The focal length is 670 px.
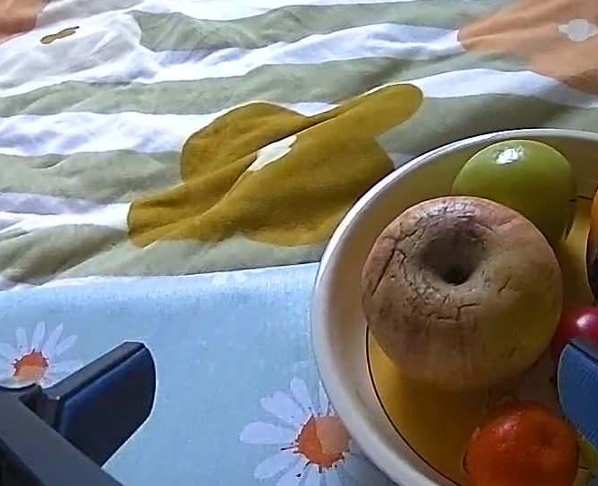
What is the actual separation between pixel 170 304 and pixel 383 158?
0.345 m

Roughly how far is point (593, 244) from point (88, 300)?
237 mm

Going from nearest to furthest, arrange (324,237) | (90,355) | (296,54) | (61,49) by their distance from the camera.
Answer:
1. (90,355)
2. (324,237)
3. (296,54)
4. (61,49)

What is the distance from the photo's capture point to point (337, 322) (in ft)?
0.856

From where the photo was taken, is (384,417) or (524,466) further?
(384,417)

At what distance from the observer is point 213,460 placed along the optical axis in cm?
26.0

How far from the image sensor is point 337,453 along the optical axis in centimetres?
25.4

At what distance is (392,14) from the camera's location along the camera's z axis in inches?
32.45

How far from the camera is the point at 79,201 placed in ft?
2.233

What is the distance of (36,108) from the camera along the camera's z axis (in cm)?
80.9

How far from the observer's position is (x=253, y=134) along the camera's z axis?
27.34 inches

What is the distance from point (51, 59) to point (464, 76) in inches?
22.24

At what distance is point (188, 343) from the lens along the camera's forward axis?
11.88 inches

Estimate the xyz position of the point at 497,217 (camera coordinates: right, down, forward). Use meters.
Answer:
(0.070, -0.008, 0.230)

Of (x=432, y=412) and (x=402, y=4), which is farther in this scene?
(x=402, y=4)

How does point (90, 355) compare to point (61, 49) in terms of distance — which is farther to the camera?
point (61, 49)

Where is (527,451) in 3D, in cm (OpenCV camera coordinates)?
(7.3, 6.9, 20.2)

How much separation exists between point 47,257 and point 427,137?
1.248ft

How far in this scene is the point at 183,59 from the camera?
0.839m

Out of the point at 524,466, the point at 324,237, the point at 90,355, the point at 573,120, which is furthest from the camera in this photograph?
the point at 573,120

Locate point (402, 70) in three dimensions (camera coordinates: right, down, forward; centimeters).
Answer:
(11.7, -19.6, 74.5)

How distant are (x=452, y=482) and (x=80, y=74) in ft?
2.558

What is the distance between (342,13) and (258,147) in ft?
0.904
